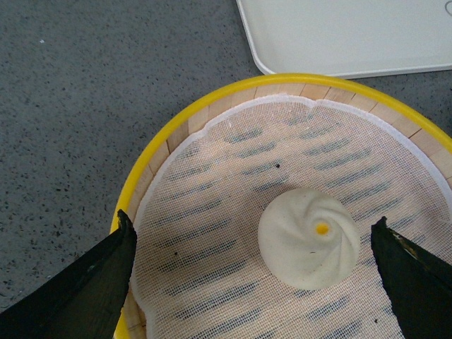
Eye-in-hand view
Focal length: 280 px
Check whether the yellow-rimmed wooden steamer basket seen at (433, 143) lies right of the TCP. Write 1 for yes and 0 for no. 1
What is the depth value of the yellow-rimmed wooden steamer basket? I need it in inches. That's 7.0 inches.
